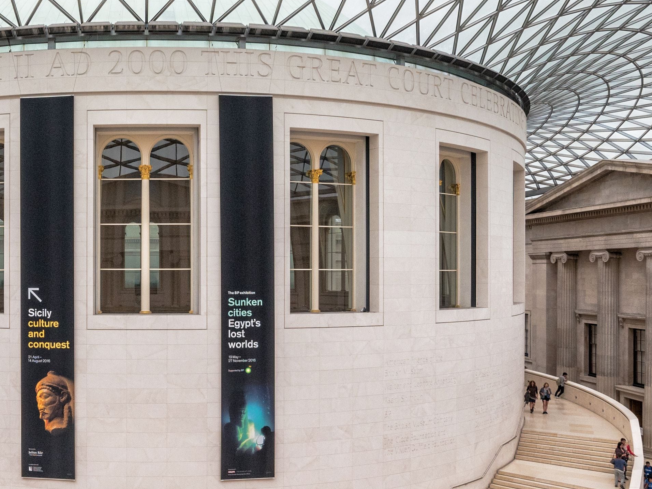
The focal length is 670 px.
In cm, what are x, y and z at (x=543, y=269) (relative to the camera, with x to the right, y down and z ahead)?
(1342, 183, 5004)

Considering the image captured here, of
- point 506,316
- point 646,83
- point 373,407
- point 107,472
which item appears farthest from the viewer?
point 646,83

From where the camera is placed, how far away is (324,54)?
2148cm

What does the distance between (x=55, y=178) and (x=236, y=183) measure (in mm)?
5254

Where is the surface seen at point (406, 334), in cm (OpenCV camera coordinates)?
(220, 292, 2261)

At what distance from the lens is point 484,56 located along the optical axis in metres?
28.0

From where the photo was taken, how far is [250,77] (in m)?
20.2

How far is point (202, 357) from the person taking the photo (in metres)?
19.0

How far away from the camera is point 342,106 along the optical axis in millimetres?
21780

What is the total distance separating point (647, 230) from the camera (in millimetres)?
40711

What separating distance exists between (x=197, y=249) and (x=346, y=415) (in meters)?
6.82

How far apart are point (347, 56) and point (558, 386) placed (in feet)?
81.2

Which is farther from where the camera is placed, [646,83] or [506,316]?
[646,83]

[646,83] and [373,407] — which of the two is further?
[646,83]

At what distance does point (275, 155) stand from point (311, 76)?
105 inches

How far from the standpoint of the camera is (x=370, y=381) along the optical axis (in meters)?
21.6

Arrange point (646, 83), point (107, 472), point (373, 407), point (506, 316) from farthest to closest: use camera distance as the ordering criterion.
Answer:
1. point (646, 83)
2. point (506, 316)
3. point (373, 407)
4. point (107, 472)

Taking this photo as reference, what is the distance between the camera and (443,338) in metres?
23.9

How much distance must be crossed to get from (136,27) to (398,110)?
8.75 metres

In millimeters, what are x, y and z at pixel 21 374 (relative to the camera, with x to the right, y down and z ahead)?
(-8779, 3756, 17738)

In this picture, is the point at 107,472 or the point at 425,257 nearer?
the point at 107,472

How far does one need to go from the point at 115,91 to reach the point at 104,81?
42 centimetres

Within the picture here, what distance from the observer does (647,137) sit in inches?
1941
